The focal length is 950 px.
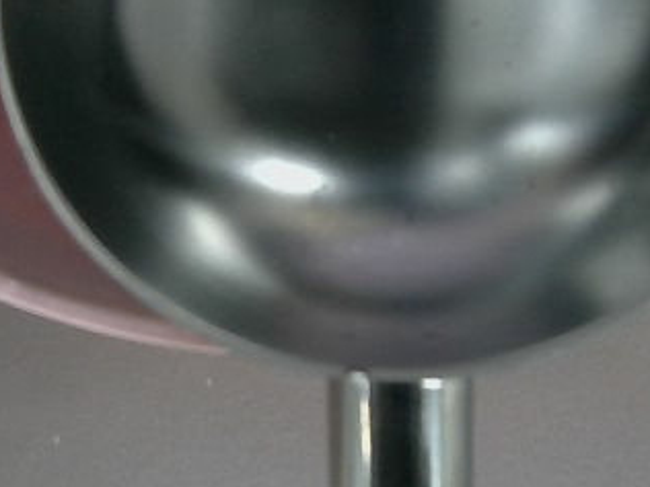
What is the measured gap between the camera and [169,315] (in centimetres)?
12.2

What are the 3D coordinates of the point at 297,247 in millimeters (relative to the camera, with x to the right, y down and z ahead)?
(-4, 1, 122)

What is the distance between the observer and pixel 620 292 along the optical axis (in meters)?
0.128

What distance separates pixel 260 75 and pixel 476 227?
3.4 centimetres

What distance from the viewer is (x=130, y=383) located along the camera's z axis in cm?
23.0

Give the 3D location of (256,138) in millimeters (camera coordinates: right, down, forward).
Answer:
(-9, -14, 123)

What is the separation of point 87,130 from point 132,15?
1.6 cm

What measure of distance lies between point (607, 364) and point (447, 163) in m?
0.141

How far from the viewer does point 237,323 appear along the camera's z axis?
11.9 cm

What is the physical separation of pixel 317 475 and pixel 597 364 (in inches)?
3.04

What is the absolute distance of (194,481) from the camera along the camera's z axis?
23.9 cm

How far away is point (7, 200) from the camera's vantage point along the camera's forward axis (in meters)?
0.151

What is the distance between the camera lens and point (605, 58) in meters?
0.125

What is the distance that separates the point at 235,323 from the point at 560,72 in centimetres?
5.3

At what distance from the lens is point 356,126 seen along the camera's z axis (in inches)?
4.83

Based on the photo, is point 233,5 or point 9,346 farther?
point 9,346

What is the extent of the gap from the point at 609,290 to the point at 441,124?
32 mm

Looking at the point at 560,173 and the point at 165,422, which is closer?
the point at 560,173

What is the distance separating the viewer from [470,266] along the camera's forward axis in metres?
0.121

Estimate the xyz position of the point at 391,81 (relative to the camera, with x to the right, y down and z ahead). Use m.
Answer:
(0.009, -0.021, 0.123)
